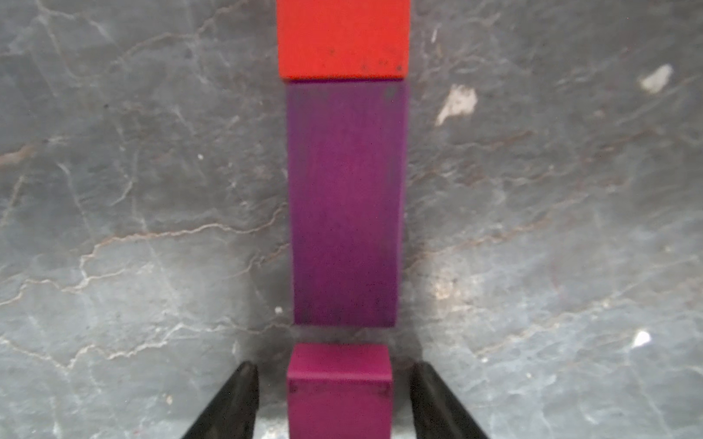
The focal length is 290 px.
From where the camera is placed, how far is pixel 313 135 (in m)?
0.07

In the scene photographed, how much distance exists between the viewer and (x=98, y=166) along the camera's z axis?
84mm

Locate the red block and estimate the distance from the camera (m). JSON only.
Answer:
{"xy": [343, 9], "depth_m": 0.061}

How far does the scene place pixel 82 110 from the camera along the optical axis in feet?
0.27

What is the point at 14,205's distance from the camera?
3.42 inches

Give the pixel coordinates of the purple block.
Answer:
(345, 203)

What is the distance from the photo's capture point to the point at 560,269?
0.297 ft

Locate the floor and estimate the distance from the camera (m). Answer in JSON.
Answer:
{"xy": [117, 173], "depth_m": 0.085}

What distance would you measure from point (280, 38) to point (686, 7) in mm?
102

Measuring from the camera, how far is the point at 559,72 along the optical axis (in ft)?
0.26

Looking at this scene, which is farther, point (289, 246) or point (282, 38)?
point (289, 246)

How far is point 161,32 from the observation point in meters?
0.08

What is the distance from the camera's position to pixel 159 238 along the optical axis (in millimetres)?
89

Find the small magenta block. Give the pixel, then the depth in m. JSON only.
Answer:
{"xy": [339, 403], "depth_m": 0.083}

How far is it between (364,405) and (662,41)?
119 millimetres

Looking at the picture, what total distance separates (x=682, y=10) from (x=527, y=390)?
0.11 meters

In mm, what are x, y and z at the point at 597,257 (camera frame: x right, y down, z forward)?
(73, 10, 90)

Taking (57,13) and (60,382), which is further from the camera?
(60,382)

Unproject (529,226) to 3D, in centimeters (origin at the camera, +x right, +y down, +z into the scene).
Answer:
(5.2, 0.2, 8.8)

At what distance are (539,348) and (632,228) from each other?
0.140ft
